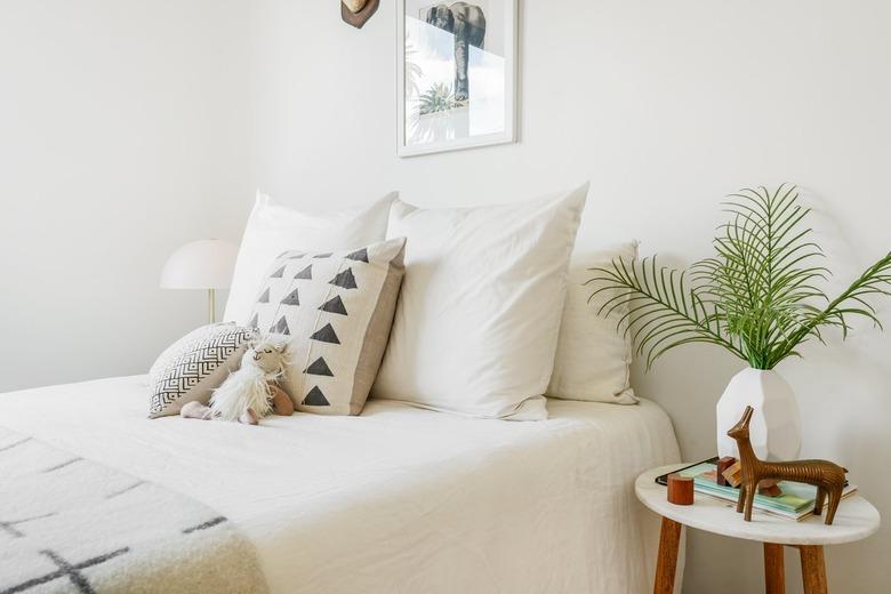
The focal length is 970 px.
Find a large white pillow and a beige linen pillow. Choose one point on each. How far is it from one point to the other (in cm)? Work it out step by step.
Large white pillow: at (479, 305), depth ≈ 235.3 cm
Beige linen pillow: at (331, 320), depth ≈ 237.5 cm
Offset across the image ≈ 36.0 cm
Depth offset = 237.5 - 235.3 = 2.2 cm
Straight-line distance = √(offset across the image² + depth offset²) = √(36.0² + 2.2²) = 36.1 cm
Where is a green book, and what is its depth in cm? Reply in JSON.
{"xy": [775, 505], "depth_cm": 197.6}
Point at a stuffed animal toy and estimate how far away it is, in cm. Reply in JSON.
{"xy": [249, 387], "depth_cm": 227.5}
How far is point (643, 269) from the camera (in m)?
2.591
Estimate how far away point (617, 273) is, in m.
2.514
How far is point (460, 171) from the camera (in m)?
3.071
